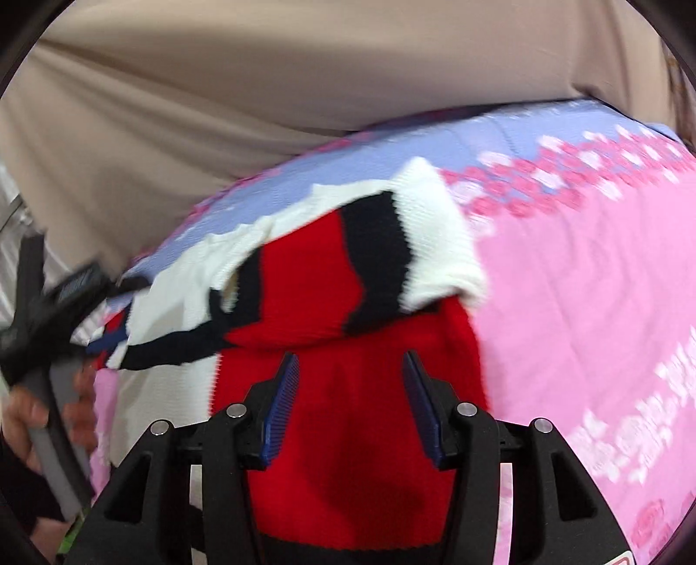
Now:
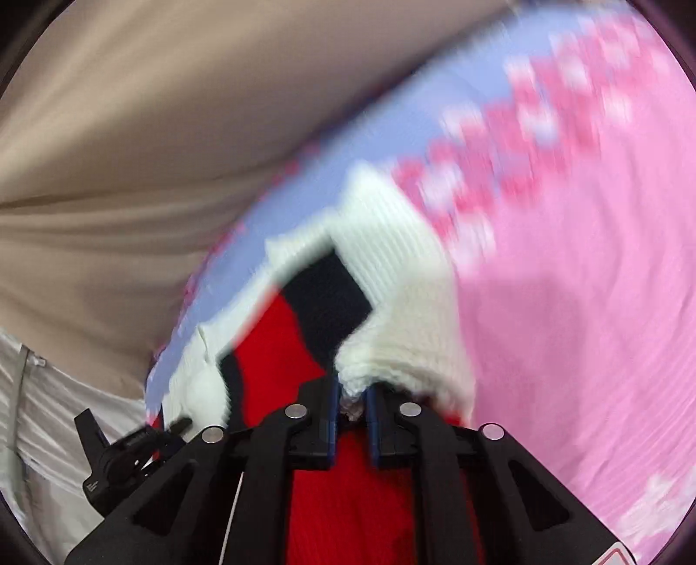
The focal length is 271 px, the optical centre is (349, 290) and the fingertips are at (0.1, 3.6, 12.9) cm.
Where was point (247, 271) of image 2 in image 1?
[282, 203]
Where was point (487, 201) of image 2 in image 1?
[495, 213]
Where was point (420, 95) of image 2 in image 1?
[471, 132]
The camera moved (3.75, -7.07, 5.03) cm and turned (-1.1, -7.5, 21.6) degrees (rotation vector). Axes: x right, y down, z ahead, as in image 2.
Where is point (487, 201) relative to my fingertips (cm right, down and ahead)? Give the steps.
In image 1: (495, 213)
Lens distortion: too large to triangulate
Estimated depth: about 14.8 cm
Right of the camera: about 8.7 cm
Down from the camera: about -5.7 cm
From the fingertips = (right, down, depth) - fingertips = (8.7, -5.7, 14.8) - (0.1, 3.6, 12.9) = (8.6, -9.3, 1.9) cm
Would the fingertips close on that exact spot? no
